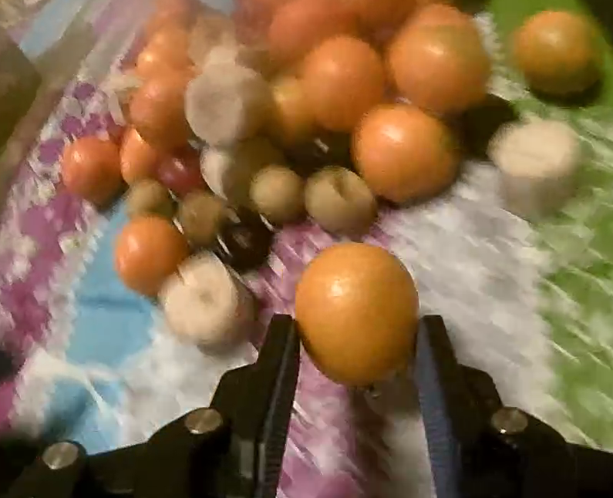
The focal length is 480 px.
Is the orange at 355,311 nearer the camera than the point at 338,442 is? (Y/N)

Y

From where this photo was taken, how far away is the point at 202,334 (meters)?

0.177 m or so.

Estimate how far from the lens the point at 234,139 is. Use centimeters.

Its depth is about 19.2 cm.

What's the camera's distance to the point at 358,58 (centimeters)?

Close to 17.6 cm.

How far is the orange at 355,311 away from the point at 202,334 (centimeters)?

Somewhere around 8.5 cm.

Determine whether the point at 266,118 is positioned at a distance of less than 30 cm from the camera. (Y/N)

Y

